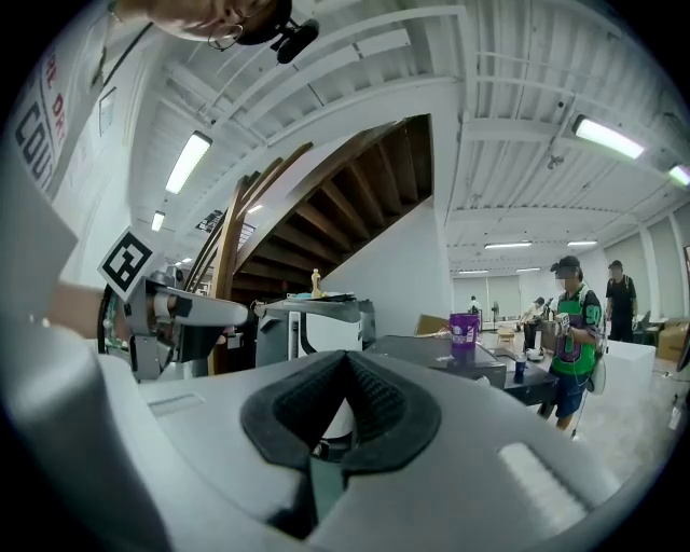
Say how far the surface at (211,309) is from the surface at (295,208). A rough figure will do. 121 centimetres
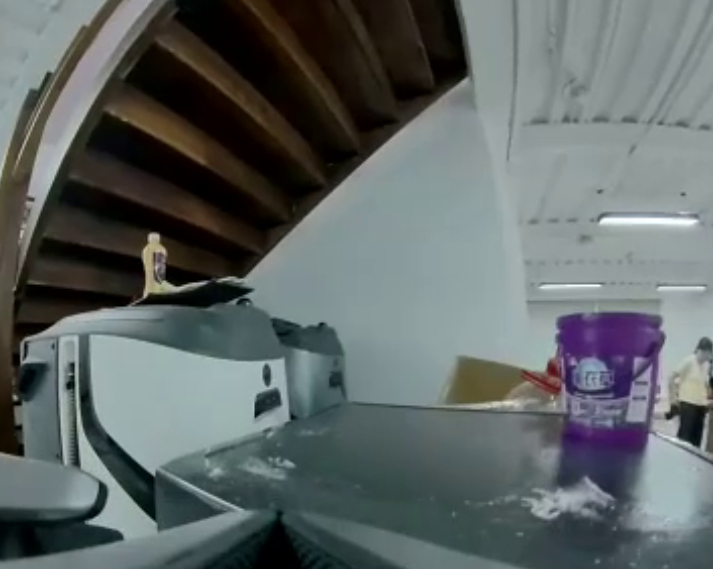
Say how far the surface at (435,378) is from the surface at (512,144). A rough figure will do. 173 centimetres
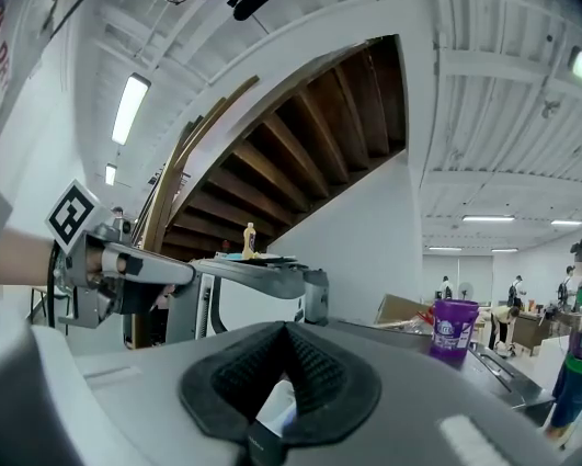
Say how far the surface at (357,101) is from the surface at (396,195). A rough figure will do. 102 centimetres
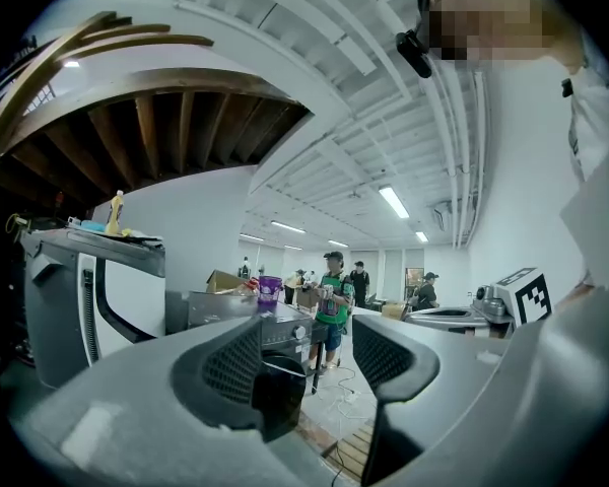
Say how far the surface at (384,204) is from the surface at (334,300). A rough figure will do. 202 centimetres
